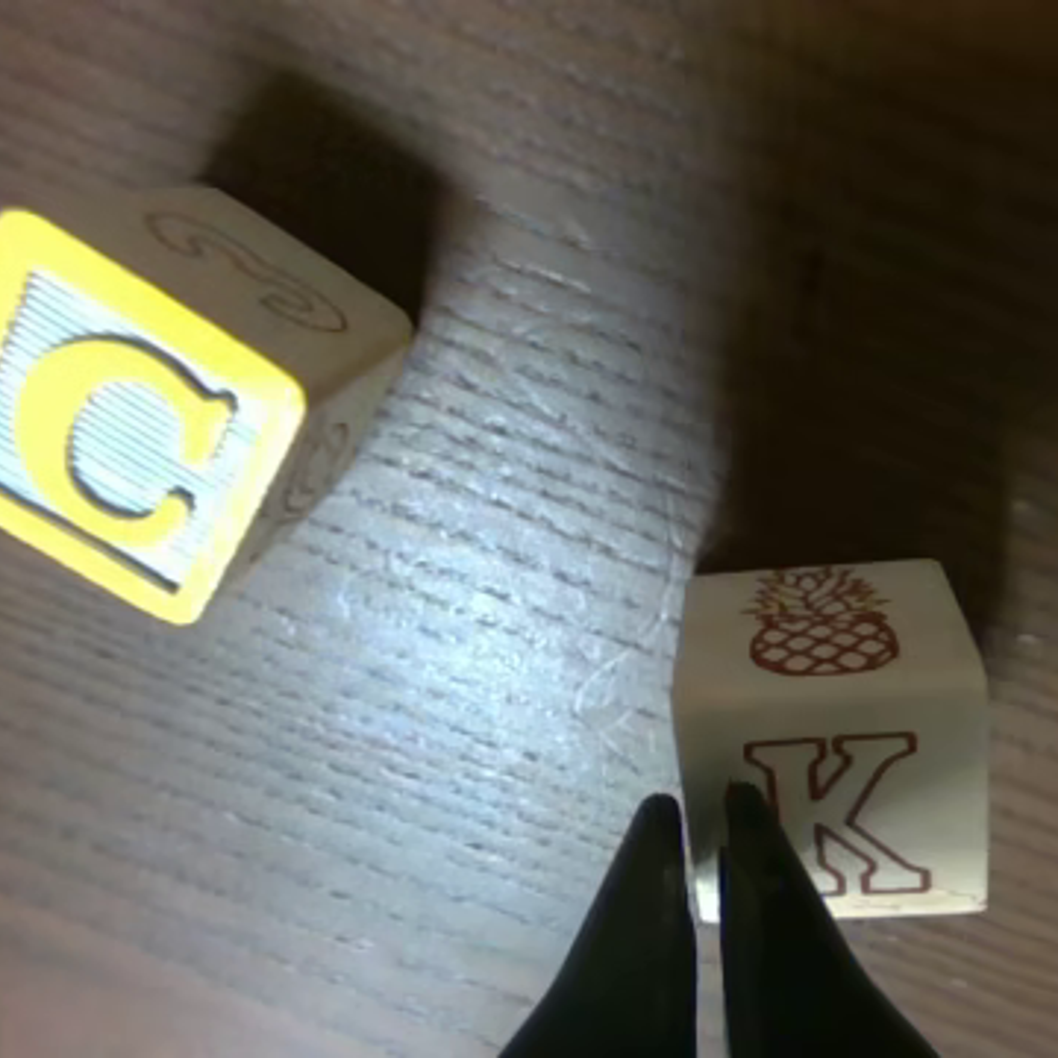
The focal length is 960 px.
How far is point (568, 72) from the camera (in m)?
0.098
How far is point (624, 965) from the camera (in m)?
0.064
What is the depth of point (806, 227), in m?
0.103
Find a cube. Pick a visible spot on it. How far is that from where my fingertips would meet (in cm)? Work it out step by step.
Where the fingertips would meet: at (673, 874), depth ≈ 9.5 cm
Cube: at (171, 362), depth ≈ 8.2 cm
Ahead = object depth − fingertip depth = 8.2 − 9.5 = -1.3 cm
Right of the fingertips ≈ -4.4 cm
Down from the fingertips ≈ -4.9 cm
Straight-line distance = √(ahead² + right² + down²) = √((-1.3)² + (-4.4)² + (-4.9)²) = 6.7 cm
